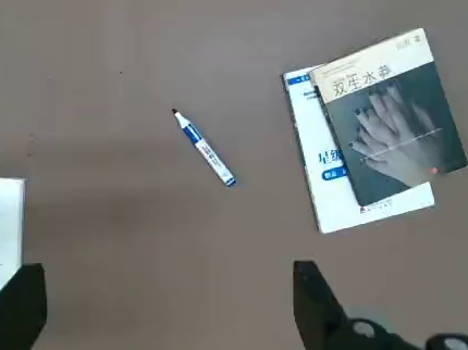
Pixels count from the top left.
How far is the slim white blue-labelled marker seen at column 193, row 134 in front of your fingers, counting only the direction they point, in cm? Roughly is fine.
~44 cm
